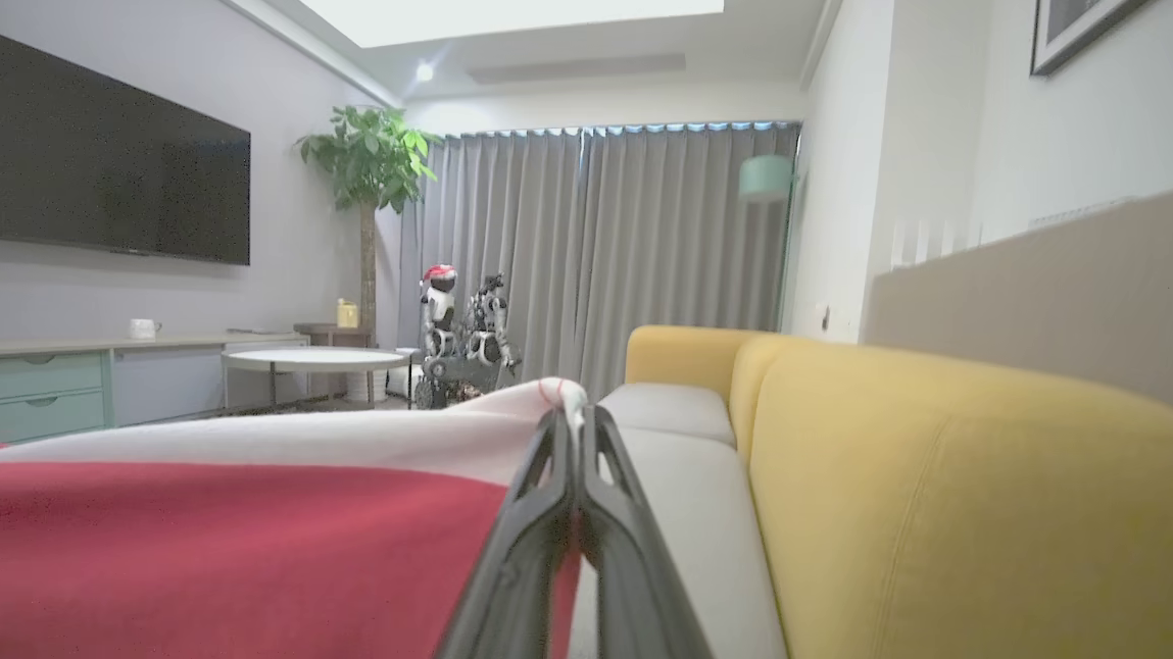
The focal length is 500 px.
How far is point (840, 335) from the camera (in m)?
1.812
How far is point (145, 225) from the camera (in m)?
2.212
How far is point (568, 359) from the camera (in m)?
3.940
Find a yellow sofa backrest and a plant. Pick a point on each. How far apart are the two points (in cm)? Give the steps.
Yellow sofa backrest: at (990, 499), depth: about 38.7 cm
Plant: at (373, 152), depth: about 324.1 cm
Offset in the image plane: about 226.7 cm
Depth offset = 324.1 - 38.7 = 285.4 cm
Total distance = sqrt(offset in the image plane^2 + depth offset^2) = sqrt(226.7^2 + 285.4^2) = 364.5 cm
